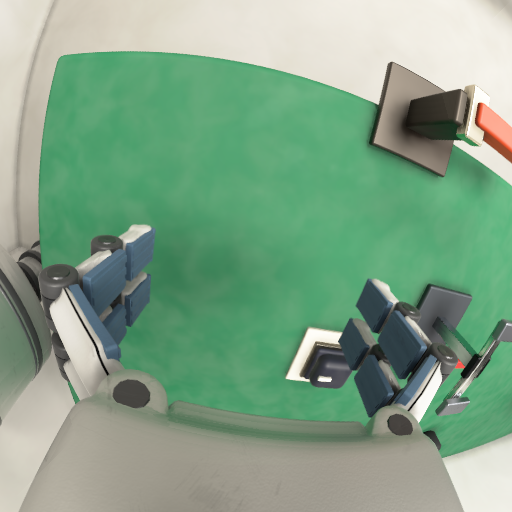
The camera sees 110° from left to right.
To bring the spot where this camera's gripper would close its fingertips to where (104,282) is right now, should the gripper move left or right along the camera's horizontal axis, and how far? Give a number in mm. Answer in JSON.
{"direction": "left", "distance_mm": 56}

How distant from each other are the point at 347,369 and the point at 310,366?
5.4 centimetres

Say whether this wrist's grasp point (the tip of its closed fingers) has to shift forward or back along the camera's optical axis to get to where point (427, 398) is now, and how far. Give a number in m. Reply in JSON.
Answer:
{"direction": "back", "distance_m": 0.082}

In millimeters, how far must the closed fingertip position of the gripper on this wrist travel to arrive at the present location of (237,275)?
177

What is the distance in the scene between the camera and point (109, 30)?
2.629ft

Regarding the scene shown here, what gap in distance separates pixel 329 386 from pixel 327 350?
0.184 ft

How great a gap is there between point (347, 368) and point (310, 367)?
0.177ft

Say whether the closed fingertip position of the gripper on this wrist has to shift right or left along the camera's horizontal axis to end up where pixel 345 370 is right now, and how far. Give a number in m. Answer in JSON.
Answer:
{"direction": "right", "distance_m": 0.122}

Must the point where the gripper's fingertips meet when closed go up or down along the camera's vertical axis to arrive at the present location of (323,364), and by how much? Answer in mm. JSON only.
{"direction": "down", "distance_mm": 125}

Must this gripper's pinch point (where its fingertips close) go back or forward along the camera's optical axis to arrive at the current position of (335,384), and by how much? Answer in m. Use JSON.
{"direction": "forward", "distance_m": 0.190}

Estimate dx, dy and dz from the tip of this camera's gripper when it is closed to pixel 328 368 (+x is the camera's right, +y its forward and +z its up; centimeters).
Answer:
(9.7, 17.8, -13.0)

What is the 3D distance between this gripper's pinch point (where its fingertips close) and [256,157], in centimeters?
17.6

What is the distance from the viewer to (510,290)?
1.116 ft

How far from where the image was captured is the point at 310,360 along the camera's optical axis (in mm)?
357

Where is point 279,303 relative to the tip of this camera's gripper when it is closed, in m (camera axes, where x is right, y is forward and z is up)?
(0.030, 0.191, -0.041)

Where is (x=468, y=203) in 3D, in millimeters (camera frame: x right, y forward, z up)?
(296, 284, 73)

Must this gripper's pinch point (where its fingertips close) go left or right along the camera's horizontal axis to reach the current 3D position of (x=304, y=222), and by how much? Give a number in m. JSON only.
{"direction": "right", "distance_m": 0.055}

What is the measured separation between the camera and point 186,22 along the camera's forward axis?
820mm

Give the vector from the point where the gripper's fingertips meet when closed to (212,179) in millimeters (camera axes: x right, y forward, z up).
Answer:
(-47, 133, 103)

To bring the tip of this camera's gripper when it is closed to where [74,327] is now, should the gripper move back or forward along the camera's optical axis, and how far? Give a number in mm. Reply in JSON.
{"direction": "back", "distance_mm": 88}
